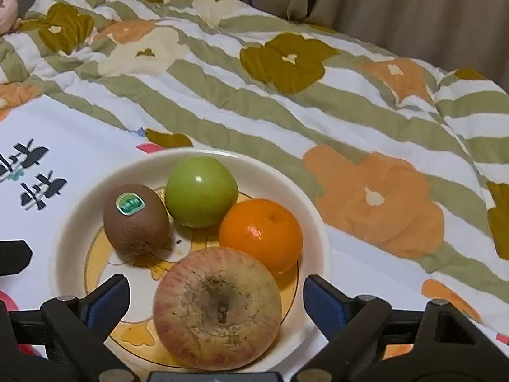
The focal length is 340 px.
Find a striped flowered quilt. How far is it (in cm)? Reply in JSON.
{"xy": [413, 157], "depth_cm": 57.4}
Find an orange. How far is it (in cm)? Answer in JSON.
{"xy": [257, 227], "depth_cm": 22.3}
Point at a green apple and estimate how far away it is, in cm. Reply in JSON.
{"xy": [202, 190], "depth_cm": 24.5}
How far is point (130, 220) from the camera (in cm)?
23.3
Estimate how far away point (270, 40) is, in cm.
91.6
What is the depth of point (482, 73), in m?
0.82
